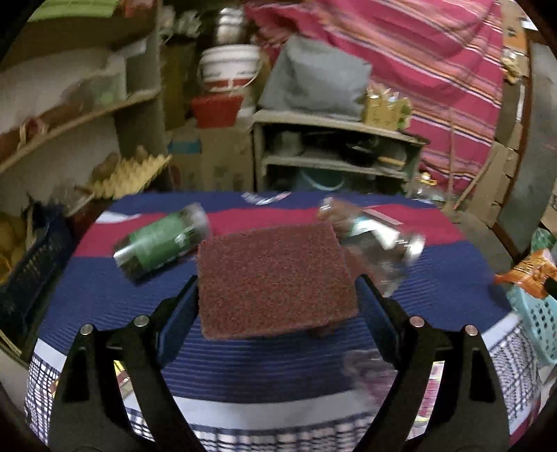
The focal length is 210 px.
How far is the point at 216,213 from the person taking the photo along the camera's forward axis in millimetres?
337

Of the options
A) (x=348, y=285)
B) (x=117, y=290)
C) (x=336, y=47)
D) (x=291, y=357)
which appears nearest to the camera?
(x=348, y=285)

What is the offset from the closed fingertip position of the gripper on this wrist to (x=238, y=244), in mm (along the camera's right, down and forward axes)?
(-22, -22, -15)

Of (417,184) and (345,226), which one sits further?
(417,184)

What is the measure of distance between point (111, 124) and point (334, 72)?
37.85 inches

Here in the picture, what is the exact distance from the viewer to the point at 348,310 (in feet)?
0.32

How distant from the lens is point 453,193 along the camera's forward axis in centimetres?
123.2

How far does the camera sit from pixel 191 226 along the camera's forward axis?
256mm

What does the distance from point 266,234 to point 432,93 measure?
148.4 cm

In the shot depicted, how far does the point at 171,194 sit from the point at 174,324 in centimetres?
35.4

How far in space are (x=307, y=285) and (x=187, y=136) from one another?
801 mm

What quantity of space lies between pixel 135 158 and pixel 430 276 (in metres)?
0.95

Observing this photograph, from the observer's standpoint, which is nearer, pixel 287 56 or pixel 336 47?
pixel 287 56

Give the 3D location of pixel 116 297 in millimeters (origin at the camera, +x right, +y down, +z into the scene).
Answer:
(-207, 97, 205)

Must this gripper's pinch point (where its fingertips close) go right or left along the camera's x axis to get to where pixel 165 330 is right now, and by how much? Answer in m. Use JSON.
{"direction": "left", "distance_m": 0.043}

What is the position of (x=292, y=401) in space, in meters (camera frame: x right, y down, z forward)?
(0.012, 0.156, 0.137)

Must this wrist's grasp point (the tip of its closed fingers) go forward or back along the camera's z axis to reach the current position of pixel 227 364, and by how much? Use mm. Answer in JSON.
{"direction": "forward", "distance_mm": 34}

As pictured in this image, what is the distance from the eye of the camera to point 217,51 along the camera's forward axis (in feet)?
2.36

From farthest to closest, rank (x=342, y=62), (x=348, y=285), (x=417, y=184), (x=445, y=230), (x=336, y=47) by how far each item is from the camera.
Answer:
(x=417, y=184), (x=336, y=47), (x=342, y=62), (x=445, y=230), (x=348, y=285)

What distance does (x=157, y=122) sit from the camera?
2.151 ft

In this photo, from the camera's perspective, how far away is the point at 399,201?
0.38 metres

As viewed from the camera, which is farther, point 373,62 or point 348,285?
point 373,62

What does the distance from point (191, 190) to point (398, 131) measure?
934 mm

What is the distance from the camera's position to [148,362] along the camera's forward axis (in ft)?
0.16

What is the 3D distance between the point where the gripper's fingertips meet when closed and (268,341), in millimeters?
100

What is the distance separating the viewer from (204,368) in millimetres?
159

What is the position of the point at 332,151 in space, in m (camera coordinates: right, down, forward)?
(0.272, -0.353, 1.015)
